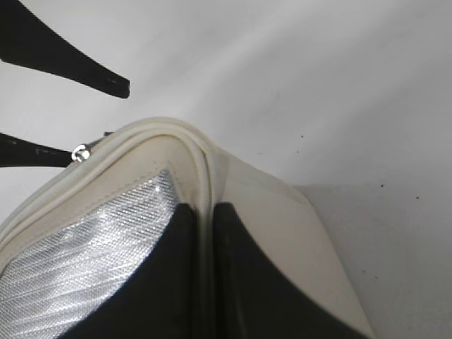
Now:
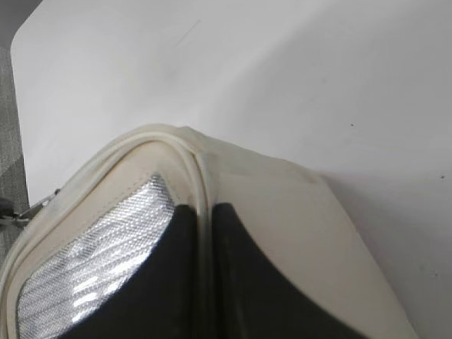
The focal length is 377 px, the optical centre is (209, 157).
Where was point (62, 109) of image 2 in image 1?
[34, 109]
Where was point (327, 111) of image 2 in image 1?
[297, 123]
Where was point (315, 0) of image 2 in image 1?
[289, 17]
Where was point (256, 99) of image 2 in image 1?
[230, 108]
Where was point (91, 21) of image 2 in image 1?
[67, 23]
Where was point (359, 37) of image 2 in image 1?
[329, 54]
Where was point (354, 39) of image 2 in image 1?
[324, 56]
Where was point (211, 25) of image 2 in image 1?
[189, 34]
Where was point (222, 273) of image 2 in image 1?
on the gripper
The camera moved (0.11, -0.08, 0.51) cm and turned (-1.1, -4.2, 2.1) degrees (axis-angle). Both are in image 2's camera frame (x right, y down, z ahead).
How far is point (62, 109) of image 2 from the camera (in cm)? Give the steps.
Same point in image 1: (34, 109)
Lens distortion: small
Corrected for the turn = (34, 109) rotated by (1.1, 4.2, -2.1) degrees = (64, 109)
Shift in x = 64 - 62 = 2 px, too small to triangulate
Depth by eye: about 42.9 cm
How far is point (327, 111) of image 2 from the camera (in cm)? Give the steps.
Same point in image 1: (297, 123)
Lens distortion: small
Corrected for the turn = (297, 123) rotated by (1.1, 4.2, -2.1) degrees = (325, 111)
Shift in x = 325 - 327 = -2 px, too small to triangulate
Depth by eye: about 24.6 cm
